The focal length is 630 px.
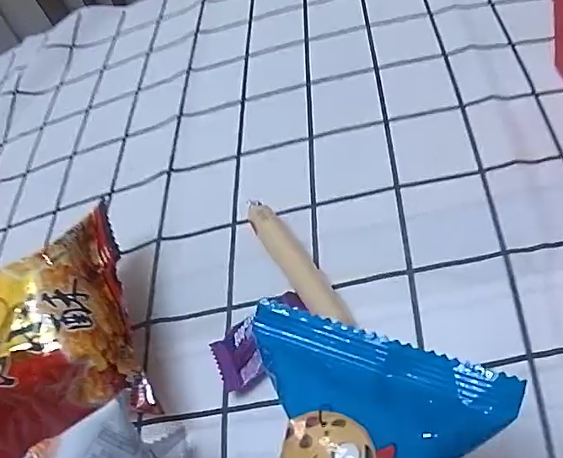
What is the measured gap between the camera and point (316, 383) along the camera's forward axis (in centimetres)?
11.1

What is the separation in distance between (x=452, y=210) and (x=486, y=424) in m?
0.163

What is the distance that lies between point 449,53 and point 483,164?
8.8cm

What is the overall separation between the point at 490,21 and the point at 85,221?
0.242m

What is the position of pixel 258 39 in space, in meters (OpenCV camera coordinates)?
(-0.016, -0.122, 0.389)

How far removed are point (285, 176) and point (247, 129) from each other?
0.157 ft

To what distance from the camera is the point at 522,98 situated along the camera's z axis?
285 millimetres

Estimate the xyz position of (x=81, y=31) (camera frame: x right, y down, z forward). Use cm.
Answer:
(-16.2, -16.3, 47.5)

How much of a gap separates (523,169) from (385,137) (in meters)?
0.068

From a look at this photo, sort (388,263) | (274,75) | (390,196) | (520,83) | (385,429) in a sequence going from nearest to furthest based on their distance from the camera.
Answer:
(385,429), (388,263), (390,196), (520,83), (274,75)

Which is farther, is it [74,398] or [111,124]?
[111,124]

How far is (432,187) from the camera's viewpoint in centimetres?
26.4

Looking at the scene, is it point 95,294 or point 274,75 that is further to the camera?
point 274,75

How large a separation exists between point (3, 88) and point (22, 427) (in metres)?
0.347

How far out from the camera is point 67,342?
21.0cm

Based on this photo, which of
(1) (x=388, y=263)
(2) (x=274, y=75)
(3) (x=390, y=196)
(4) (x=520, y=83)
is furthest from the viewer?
(2) (x=274, y=75)

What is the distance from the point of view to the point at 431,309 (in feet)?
0.739

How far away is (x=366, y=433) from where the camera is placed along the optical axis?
0.105 meters

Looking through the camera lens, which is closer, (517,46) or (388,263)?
(388,263)

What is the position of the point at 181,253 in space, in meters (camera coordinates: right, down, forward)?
(-0.046, 0.010, 0.286)

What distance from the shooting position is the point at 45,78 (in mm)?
453

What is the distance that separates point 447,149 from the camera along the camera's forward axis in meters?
0.275

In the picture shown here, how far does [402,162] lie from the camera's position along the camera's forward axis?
279mm
